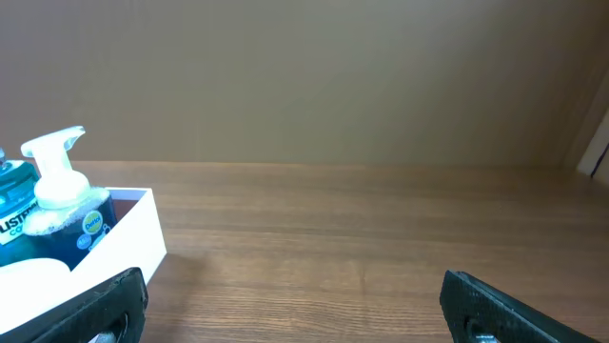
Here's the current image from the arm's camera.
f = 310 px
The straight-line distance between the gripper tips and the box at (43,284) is 0.247 m.
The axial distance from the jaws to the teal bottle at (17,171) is 0.199 m.
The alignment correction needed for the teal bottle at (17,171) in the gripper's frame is 0.281 m to the left and 0.055 m down.
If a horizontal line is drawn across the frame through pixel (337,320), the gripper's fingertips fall above it.
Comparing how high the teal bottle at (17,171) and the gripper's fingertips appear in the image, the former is higher.
